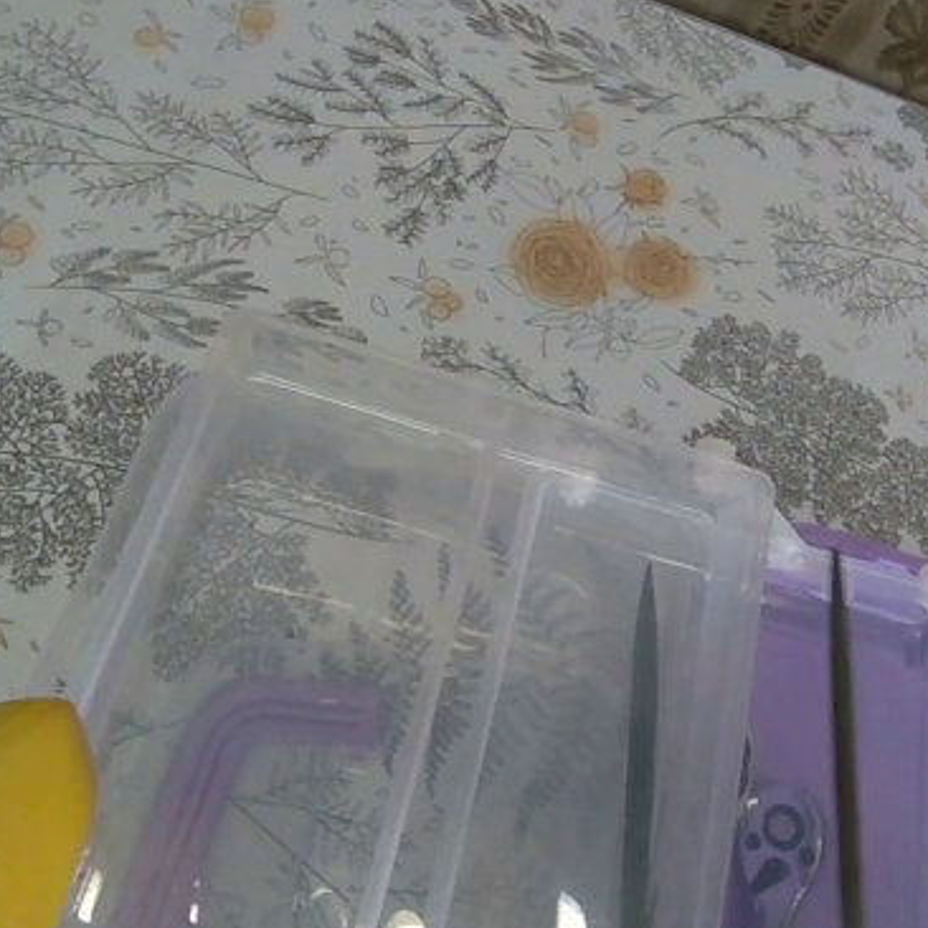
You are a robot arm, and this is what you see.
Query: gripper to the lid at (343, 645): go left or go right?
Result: left
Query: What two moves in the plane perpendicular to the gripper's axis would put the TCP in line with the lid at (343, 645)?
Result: 0.071 m left, 0.137 m down
